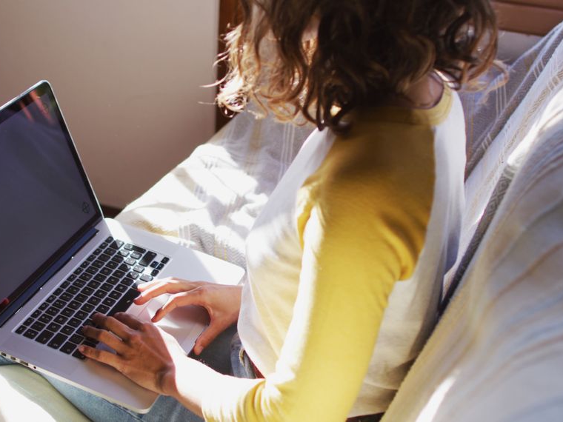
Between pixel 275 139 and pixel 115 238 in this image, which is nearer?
pixel 115 238

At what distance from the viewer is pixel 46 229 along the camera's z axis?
107 cm

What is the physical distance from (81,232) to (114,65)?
2.96ft

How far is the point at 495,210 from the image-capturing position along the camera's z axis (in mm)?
732

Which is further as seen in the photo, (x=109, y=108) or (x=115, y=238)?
(x=109, y=108)

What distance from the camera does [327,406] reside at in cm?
67

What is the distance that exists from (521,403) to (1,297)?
0.77 meters

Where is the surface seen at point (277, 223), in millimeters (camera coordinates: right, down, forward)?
(-5, 14, 741)

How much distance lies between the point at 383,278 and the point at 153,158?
1526 millimetres

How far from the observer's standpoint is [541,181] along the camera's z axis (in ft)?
1.98

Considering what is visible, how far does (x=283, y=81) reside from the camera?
745mm

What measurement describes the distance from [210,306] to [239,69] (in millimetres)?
391

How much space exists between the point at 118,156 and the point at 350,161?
5.08 feet

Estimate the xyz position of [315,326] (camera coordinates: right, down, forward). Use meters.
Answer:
(0.03, 0.11, 0.63)

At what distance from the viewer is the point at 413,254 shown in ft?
2.08

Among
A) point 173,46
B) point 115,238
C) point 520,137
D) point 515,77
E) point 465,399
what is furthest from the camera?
point 173,46

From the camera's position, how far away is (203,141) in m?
2.02

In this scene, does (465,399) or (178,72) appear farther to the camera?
(178,72)

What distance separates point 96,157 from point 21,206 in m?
1.08

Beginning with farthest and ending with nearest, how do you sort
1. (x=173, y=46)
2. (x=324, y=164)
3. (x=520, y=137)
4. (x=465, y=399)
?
1. (x=173, y=46)
2. (x=520, y=137)
3. (x=324, y=164)
4. (x=465, y=399)

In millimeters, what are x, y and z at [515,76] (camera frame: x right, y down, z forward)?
(511, -295, 1513)

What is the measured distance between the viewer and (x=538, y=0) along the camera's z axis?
1.66 meters

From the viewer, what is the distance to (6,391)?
935 mm
